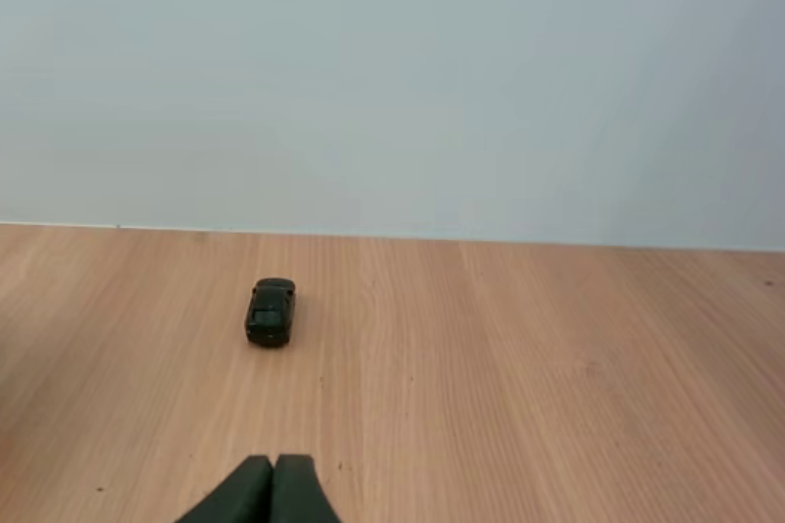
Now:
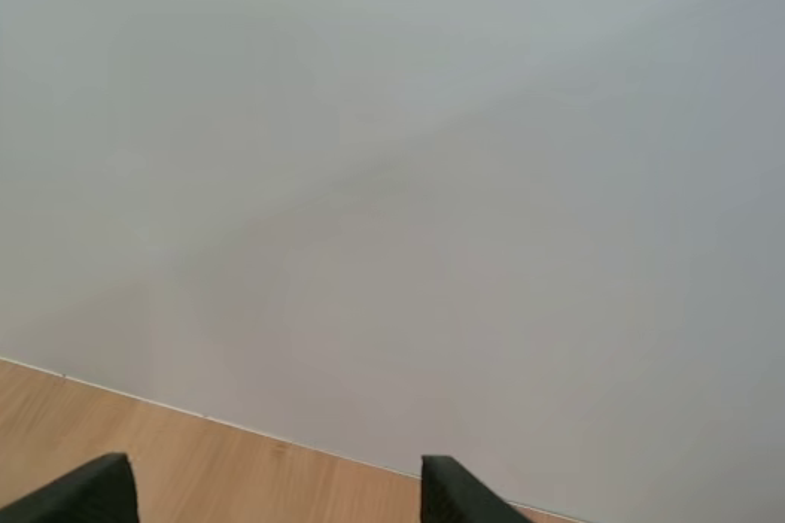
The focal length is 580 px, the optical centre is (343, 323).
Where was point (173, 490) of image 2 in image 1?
[96, 271]
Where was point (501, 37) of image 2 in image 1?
out of view
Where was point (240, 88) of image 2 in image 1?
out of view
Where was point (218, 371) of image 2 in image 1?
[123, 157]
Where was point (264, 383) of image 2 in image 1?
[173, 158]
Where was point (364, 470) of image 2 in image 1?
[287, 237]
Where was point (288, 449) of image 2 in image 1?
[208, 235]
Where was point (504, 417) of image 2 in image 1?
[404, 128]
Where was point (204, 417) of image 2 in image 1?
[117, 228]
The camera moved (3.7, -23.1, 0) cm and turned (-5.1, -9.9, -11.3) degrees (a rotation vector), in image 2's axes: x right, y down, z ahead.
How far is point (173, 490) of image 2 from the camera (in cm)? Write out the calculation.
Match in image 1: (96, 271)
Lens distortion: small
Corrected for the turn = (96, 271) rotated by (5.1, 9.9, 11.3) degrees = (223, 187)
Disparity in y = 187 - 490 = -303 px
Pixels from centre = 187 - 323 = -136 px
Depth = (focal length * move down - pixels from centre * move ahead) / disparity = (580 * (-23.1) - (-136) * 0) / (-303) = (-13398 - 0) / (-303) = -13398 / (-303) = 44.2 cm
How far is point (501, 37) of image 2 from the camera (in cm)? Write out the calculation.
Match in image 1: out of view, so can't triangulate
Estimated depth: about 25.0 cm
